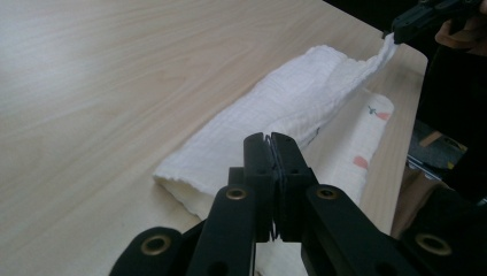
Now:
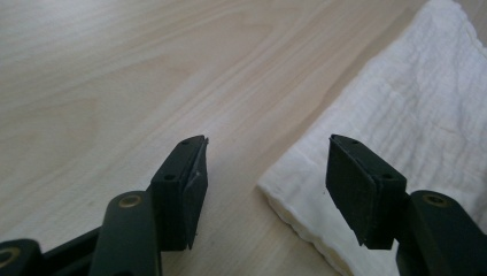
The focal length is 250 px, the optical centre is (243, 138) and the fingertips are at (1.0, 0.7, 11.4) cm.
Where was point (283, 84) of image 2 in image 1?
[190, 116]
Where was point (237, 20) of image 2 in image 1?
[158, 75]
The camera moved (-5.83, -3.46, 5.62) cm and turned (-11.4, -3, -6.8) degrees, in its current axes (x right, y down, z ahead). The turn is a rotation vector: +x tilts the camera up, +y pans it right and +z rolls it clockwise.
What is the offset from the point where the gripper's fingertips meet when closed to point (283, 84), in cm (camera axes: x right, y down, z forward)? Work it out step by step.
Same point in image 1: (190, 116)
Lens distortion: small
With the camera's turn undone = (190, 116) rotated by (11.4, 3, 6.8) degrees = (208, 59)
Disparity in x = 208 - 283 = -75 px
Pixels from centre = 208 - 243 = -35 px
Depth = (focal length · move right - pixels from centre · move ahead) / disparity = (250 · (-5.83) - (-35) · 5.62) / (-75) = (-1457.5 - (-196.7)) / (-75) = -1260.8 / (-75) = 16.8 cm
Right of the camera = (x - centre x) · depth / focal length = (283 - 243) · 16.8 / 250 = 2.7 cm
Down from the camera = (y - centre y) · depth / focal length = (84 - 138) · 16.8 / 250 = -3.6 cm
From the fingertips = (right, down, depth) - fingertips = (2.7, -3.6, 16.8) - (1.0, 0.7, 11.4) = (1.7, -4.3, 5.4) cm
Would closing now pinch that exact spot? no
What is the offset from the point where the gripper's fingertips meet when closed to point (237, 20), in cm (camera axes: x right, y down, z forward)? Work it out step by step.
Same point in image 1: (158, 75)
Lens distortion: small
With the camera's turn undone = (158, 75) rotated by (11.4, 3, 6.8) degrees = (178, 10)
Disparity in x = 178 - 237 = -59 px
Pixels from centre = 178 - 243 = -65 px
Depth = (focal length · move right - pixels from centre · move ahead) / disparity = (250 · (-5.83) - (-65) · 5.62) / (-59) = (-1457.5 - (-365.3)) / (-59) = -1092.2 / (-59) = 18.5 cm
Right of the camera = (x - centre x) · depth / focal length = (237 - 243) · 18.5 / 250 = -0.4 cm
Down from the camera = (y - centre y) · depth / focal length = (20 - 138) · 18.5 / 250 = -8.7 cm
From the fingertips = (right, down, depth) - fingertips = (-0.4, -8.7, 18.5) - (1.0, 0.7, 11.4) = (-1.4, -9.4, 7.1) cm
Would closing now pinch that exact spot? no
